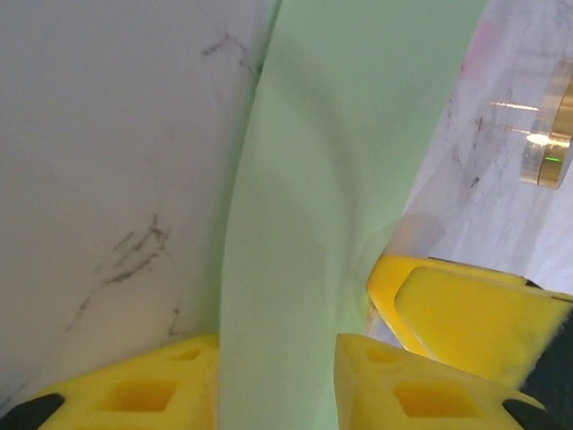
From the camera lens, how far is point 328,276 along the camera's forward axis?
0.418ft

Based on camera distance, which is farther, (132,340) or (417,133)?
(417,133)

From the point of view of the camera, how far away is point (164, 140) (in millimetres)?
68

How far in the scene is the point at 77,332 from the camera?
2.56 inches

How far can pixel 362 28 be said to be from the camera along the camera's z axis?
10.4cm

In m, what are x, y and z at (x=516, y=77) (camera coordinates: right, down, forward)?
(0.139, -0.083, 0.254)

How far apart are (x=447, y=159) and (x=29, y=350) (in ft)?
0.586

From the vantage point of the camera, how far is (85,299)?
0.064 meters

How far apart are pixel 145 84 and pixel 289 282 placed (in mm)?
64

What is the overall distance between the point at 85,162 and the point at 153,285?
1.03 inches

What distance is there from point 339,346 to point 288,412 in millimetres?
59

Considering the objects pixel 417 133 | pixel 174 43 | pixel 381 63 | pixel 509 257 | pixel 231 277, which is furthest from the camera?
pixel 509 257

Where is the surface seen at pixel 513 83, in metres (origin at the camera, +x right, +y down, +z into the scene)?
(0.136, -0.079, 0.253)

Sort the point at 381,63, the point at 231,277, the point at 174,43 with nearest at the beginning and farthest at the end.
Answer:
the point at 174,43 → the point at 231,277 → the point at 381,63

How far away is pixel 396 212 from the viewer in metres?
0.158

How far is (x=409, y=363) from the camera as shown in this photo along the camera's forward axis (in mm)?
74

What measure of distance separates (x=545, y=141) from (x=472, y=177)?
11.28 inches

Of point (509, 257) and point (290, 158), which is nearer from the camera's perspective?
point (290, 158)

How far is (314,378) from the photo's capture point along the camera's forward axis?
0.461 feet

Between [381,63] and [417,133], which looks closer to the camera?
[381,63]

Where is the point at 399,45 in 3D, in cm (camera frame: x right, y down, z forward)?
(3.3, -4.9, 12.2)

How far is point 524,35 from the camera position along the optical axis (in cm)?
23.7
